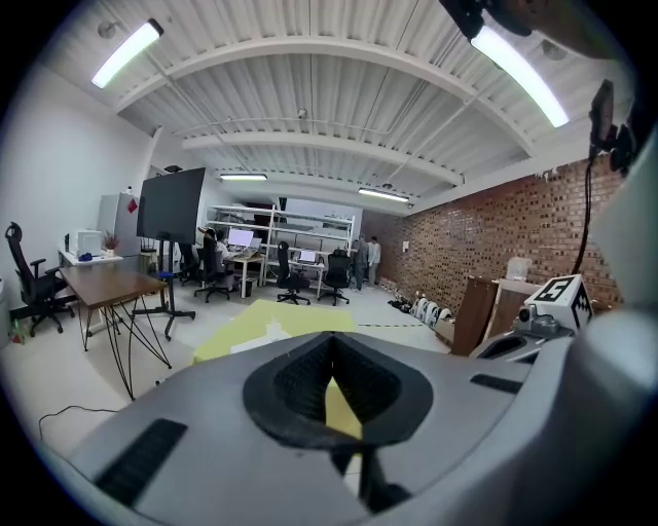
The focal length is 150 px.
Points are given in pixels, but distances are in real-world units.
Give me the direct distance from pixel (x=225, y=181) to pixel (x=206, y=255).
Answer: 2.84 m
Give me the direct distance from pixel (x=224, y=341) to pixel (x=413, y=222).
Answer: 4.47 m
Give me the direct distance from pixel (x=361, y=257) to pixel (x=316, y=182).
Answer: 2.21 m
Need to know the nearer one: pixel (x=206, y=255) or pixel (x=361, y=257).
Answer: Pixel (x=206, y=255)
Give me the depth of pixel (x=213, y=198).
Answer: 3.43 m
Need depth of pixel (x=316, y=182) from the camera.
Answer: 3.54 m
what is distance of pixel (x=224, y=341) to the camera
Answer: 0.46 m
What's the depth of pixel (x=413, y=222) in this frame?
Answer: 3.83 m
